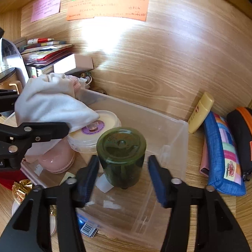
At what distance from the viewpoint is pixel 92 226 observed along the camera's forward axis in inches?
4.23

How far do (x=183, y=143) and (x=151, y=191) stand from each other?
0.287 feet

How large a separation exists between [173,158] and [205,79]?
19.8cm

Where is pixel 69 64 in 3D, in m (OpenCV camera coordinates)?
(-0.119, -0.133, 0.210)

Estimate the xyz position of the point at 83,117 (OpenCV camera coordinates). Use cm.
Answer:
(-4.4, -0.9, 12.1)

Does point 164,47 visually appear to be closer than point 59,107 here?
No

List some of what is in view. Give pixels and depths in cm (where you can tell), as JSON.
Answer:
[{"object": "white cloth pouch", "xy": [51, 104], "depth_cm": 10.1}, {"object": "dark green bottle", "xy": [122, 147], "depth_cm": 10.0}, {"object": "cream tub", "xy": [109, 120], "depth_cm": 14.6}, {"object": "clear plastic box", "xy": [163, 120]}, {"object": "pink round case", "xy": [57, 157], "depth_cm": 14.0}]

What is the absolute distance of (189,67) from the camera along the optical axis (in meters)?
0.214

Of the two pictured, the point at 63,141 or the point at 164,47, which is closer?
the point at 63,141

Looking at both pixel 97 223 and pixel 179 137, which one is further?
pixel 179 137

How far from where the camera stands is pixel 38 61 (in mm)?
178

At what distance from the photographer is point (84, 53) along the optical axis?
0.258 m

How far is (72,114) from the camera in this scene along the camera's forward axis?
0.372 ft

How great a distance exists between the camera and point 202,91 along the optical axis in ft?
0.772

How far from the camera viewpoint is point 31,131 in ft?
0.258

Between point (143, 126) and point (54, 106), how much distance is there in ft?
0.448

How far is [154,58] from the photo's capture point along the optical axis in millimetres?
228

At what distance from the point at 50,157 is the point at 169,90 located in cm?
27.6
